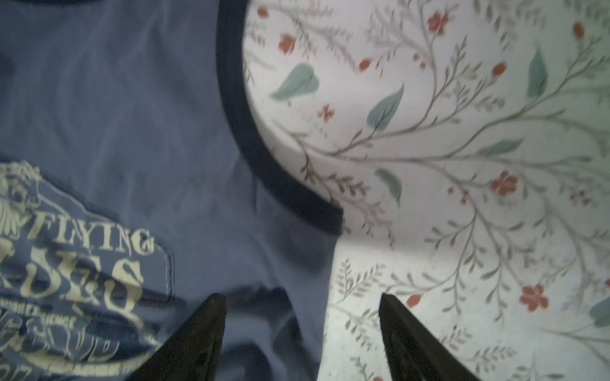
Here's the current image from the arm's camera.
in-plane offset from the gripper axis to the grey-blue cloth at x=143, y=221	left by 0.11 m, up by 0.00 m
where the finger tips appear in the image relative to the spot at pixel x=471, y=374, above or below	above
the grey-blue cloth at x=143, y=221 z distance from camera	0.15 m
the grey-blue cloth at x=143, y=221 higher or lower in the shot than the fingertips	higher
